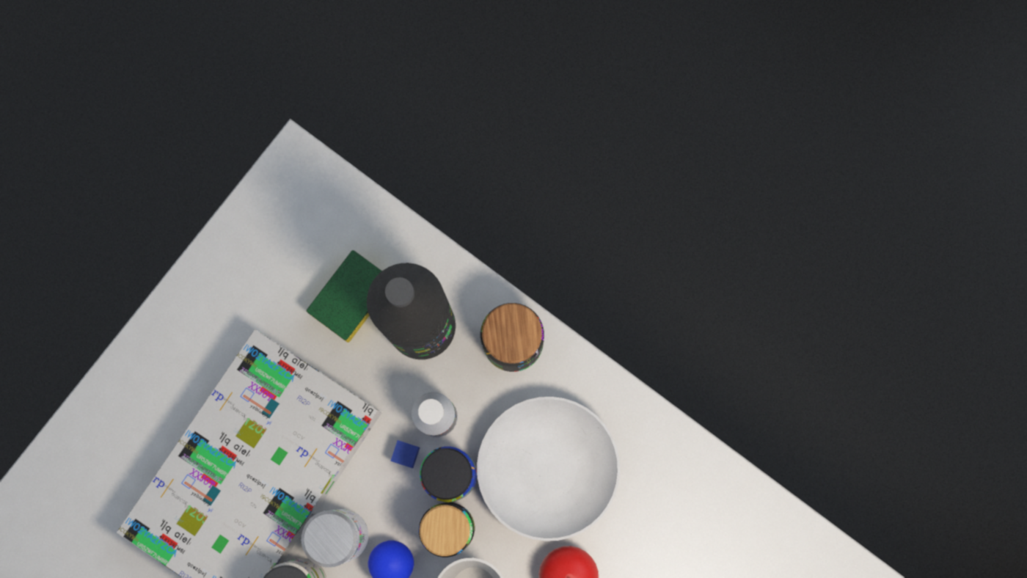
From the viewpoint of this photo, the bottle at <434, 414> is 163 cm away.
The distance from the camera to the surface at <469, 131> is 258 cm.
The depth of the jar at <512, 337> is 165 cm.
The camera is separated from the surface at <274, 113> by 259 cm.
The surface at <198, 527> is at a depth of 168 cm.
